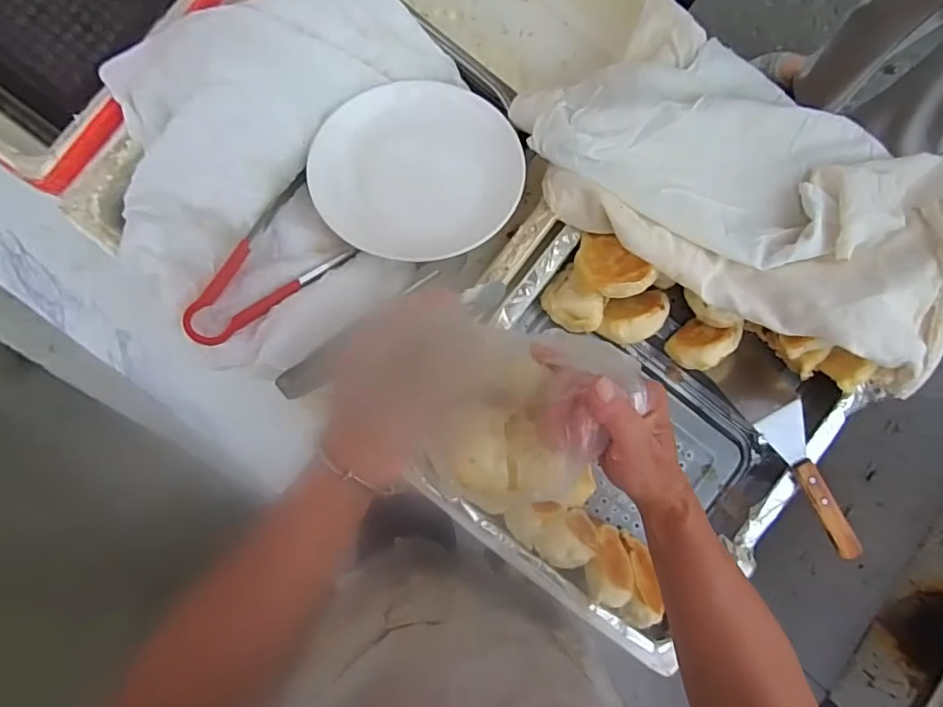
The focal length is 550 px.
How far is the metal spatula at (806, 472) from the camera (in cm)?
63.4
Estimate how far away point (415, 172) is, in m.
0.553
